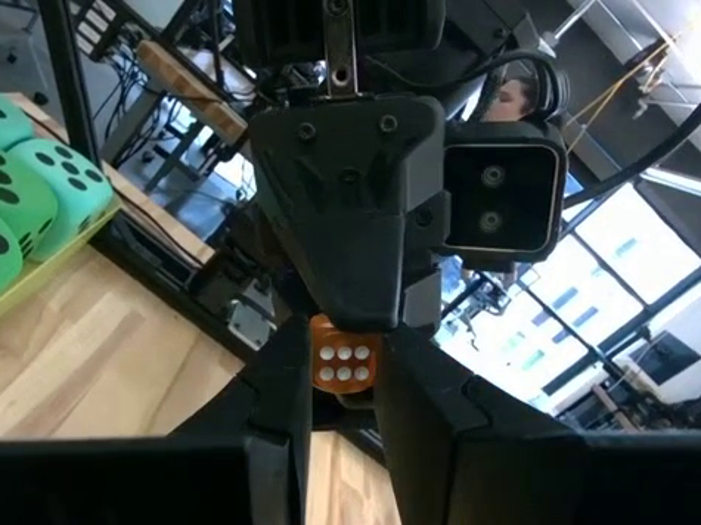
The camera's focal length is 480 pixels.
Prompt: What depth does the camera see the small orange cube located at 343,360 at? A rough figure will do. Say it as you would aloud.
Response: Ten centimetres

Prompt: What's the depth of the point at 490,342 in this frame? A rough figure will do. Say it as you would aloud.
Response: Four hundred ninety-three centimetres

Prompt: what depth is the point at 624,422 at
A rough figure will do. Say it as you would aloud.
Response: Three hundred thirty-five centimetres

